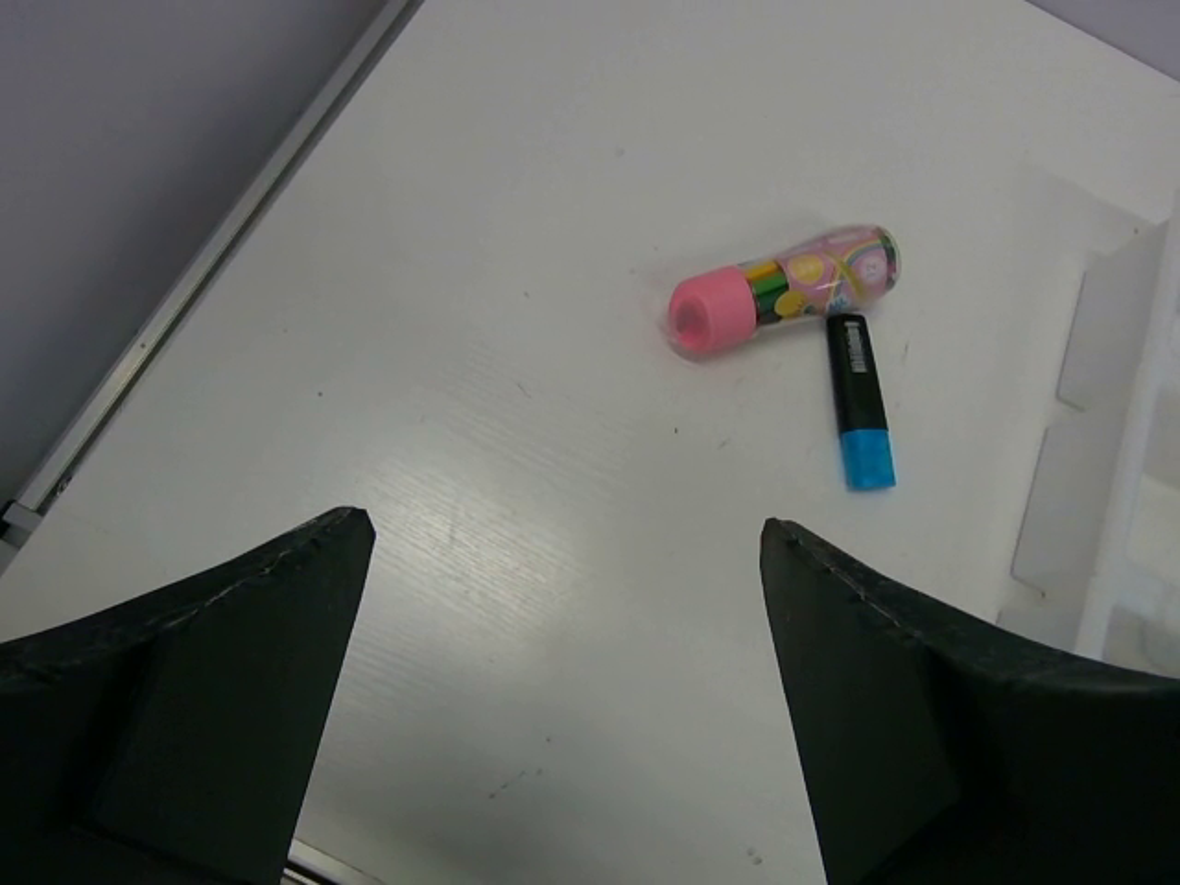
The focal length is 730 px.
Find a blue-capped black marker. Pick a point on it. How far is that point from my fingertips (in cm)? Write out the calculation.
Where the fingertips would meet: pixel (560, 530), depth ~ 14.9 cm
Blue-capped black marker: pixel (860, 397), depth ~ 41.1 cm
Ahead = object depth - fingertip depth = 41.1 - 14.9 = 26.2 cm
Right of the fingertips ~ 16.0 cm
Down from the fingertips ~ -4.6 cm
Total distance = sqrt(ahead**2 + right**2 + down**2) = sqrt(26.2**2 + 16.0**2 + (-4.6)**2) = 31.0 cm
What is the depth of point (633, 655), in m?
0.372
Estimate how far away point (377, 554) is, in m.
0.366
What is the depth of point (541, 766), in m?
0.352
